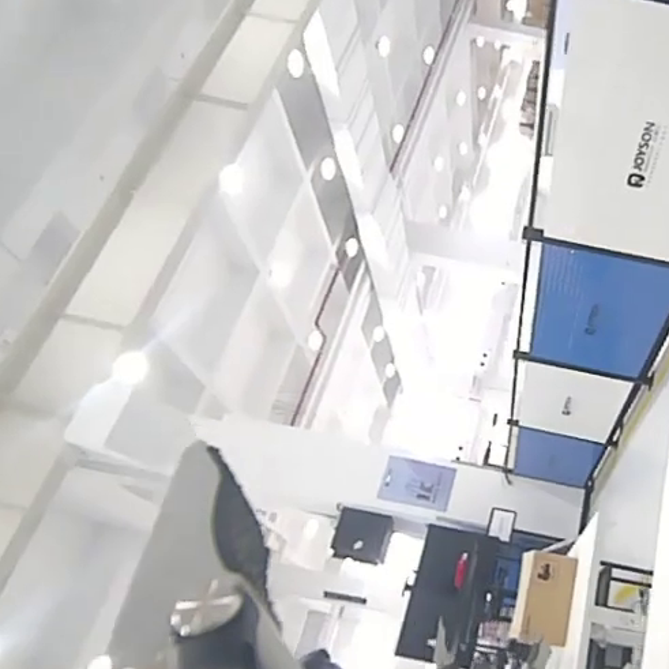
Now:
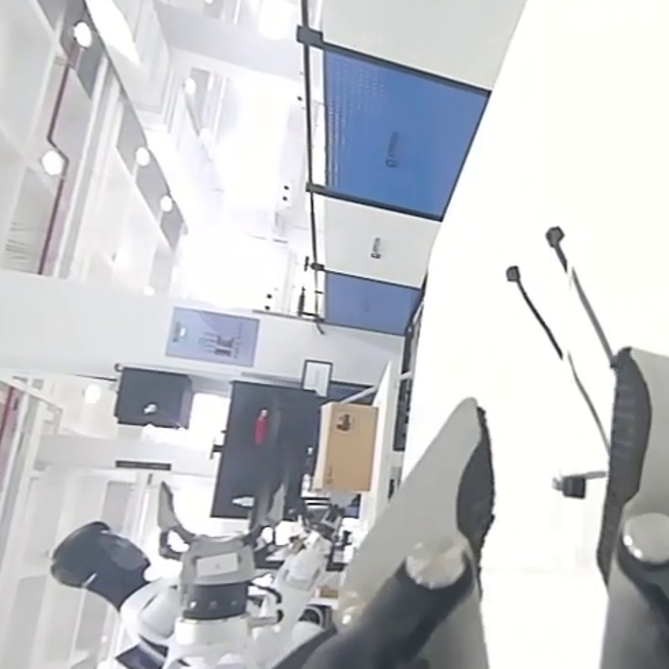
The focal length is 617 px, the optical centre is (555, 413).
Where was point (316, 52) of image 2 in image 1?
[537, 245]
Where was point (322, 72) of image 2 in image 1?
[539, 261]
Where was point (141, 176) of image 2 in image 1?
[375, 349]
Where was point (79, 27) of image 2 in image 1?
[349, 242]
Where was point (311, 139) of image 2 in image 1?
[521, 314]
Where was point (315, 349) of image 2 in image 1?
[502, 498]
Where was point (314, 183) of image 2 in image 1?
[520, 350]
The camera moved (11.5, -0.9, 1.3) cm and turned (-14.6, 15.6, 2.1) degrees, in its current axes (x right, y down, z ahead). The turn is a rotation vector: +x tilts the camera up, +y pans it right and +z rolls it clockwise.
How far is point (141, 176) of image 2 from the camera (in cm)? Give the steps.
Same point in image 1: (375, 349)
Lens distortion: too large to triangulate
Depth ~ 693.5 cm
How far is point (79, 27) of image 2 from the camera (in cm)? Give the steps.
Same point in image 1: (349, 242)
Lens distortion: too large to triangulate
Depth ~ 654.2 cm
